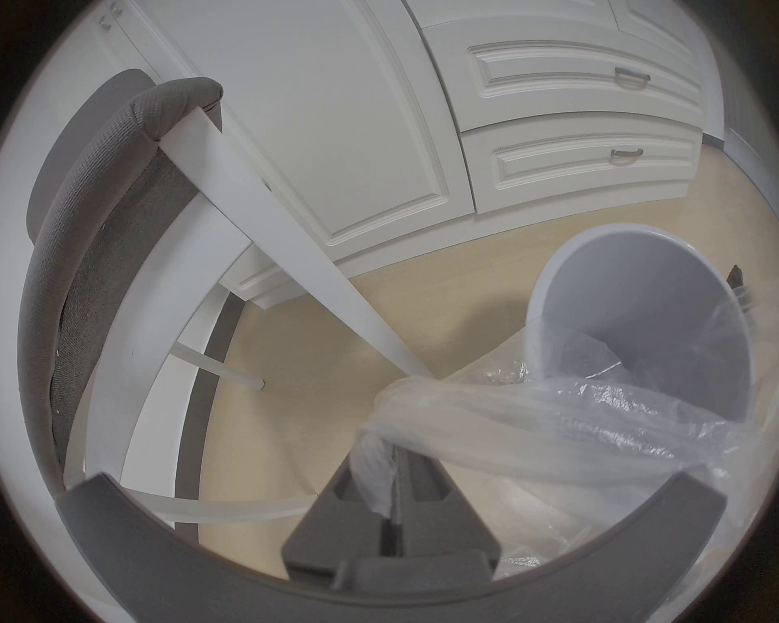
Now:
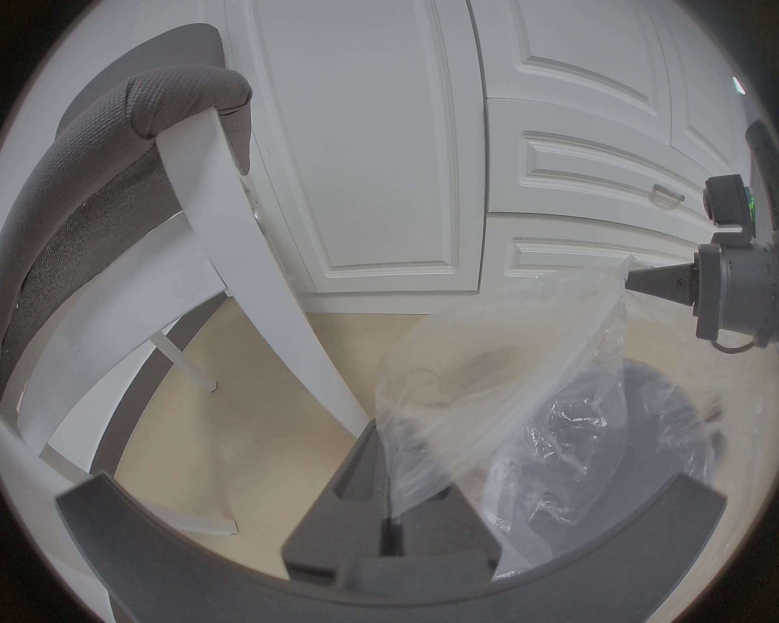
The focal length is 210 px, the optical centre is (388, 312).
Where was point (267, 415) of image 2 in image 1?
[317, 388]
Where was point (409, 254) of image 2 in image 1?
[399, 197]
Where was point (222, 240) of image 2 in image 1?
[239, 202]
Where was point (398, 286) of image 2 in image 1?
[399, 232]
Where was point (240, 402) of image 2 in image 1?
[290, 387]
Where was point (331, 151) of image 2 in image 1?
[292, 127]
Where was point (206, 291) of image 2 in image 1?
[236, 249]
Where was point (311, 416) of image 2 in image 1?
[357, 374]
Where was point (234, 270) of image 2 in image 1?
[255, 224]
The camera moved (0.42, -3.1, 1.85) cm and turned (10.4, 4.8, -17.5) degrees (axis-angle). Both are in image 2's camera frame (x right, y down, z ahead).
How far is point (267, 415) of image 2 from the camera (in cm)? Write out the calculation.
Same point in image 1: (317, 388)
Lens distortion: too large to triangulate
Depth ≈ 38.9 cm
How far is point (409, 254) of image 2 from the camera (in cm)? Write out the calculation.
Same point in image 1: (399, 197)
Lens distortion: too large to triangulate
Depth ≈ 42.1 cm
